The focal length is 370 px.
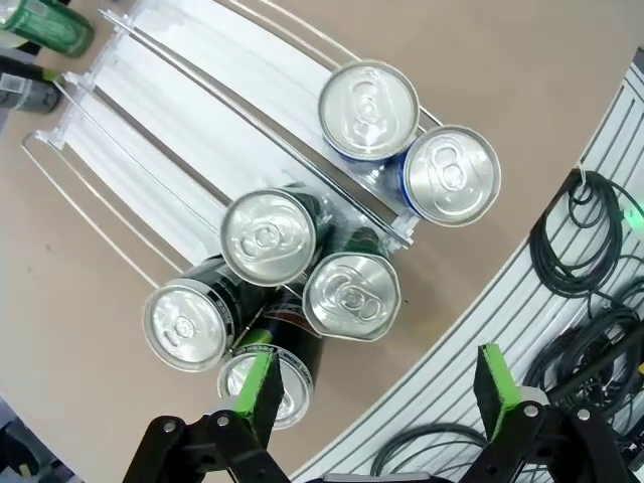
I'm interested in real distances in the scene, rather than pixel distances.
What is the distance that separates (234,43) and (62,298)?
359mm

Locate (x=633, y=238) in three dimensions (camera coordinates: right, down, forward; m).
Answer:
(0.499, -0.011, 0.428)

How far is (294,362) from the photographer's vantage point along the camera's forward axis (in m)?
0.20

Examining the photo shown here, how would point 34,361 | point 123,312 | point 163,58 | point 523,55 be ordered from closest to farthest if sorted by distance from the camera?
1. point 523,55
2. point 163,58
3. point 123,312
4. point 34,361

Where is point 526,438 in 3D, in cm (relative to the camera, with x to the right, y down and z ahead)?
(5.4, 5.1, 7.6)

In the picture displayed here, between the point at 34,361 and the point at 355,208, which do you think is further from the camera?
the point at 34,361

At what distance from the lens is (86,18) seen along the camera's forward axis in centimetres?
31.4

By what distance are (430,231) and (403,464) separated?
1.363ft

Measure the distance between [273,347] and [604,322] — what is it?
50.7 cm

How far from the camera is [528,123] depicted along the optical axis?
11.54 inches

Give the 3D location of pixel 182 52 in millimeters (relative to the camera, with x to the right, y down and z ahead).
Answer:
(-135, -189, 305)

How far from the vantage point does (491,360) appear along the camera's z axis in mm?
116

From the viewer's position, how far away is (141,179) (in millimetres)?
328

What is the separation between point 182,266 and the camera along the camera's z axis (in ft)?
1.12

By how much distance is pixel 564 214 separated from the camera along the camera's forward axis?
17.09 inches

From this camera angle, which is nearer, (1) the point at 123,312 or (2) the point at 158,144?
(2) the point at 158,144

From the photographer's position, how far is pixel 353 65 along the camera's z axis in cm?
17.0

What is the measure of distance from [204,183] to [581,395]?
0.63m

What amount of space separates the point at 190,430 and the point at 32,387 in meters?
0.55

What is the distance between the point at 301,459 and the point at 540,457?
0.36 m

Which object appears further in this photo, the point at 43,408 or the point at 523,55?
the point at 43,408

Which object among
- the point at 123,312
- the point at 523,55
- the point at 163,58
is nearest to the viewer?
the point at 523,55

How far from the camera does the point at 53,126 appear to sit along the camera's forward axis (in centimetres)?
33.6
